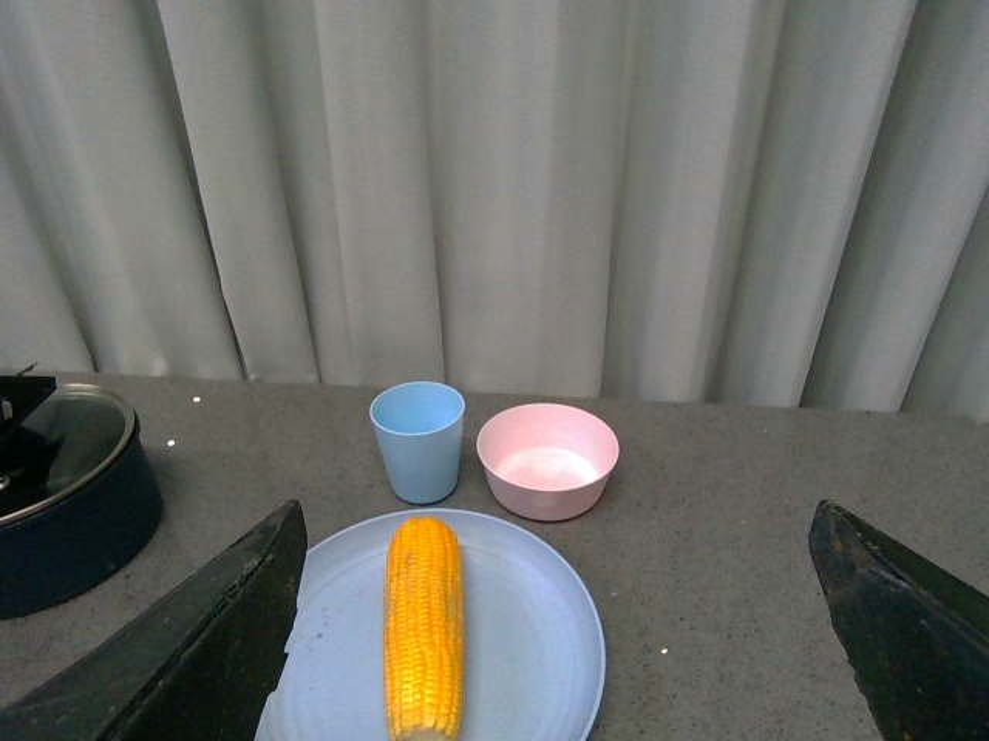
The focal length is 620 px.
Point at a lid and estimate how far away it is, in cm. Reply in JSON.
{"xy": [81, 431], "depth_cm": 50.5}
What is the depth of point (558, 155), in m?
0.536
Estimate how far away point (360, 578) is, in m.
0.447
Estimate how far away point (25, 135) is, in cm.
58.4
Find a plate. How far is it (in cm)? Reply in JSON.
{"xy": [533, 644], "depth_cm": 39.9}
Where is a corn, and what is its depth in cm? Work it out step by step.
Pixel: (424, 579)
Edges: (385, 629), (462, 629)
Apparent span = 462 - 385 = 77 px
Real span ~ 4.7 cm
Depth = focal length * real span / apparent span = 620 * 4.7 / 77 = 37.8 cm
